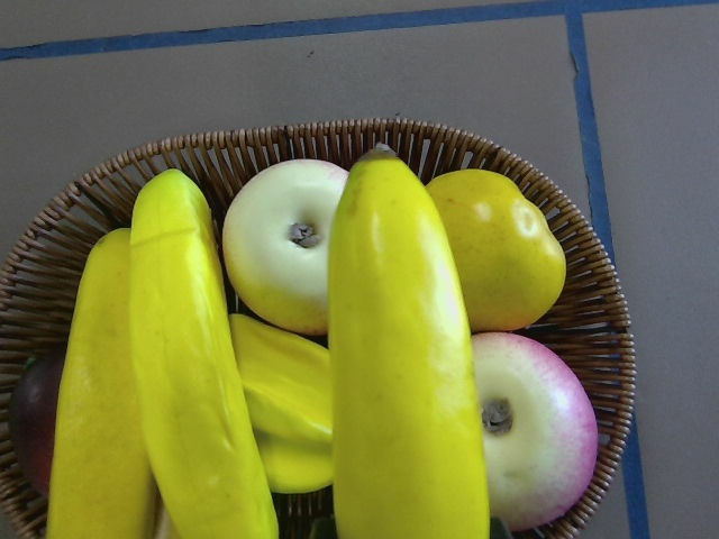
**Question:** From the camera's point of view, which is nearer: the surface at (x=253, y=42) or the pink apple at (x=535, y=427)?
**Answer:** pink apple at (x=535, y=427)

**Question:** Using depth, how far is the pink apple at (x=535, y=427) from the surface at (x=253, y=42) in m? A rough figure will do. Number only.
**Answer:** 0.27

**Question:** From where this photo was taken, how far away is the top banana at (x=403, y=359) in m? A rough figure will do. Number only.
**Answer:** 0.11

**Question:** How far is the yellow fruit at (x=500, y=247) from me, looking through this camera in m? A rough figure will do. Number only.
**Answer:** 0.21

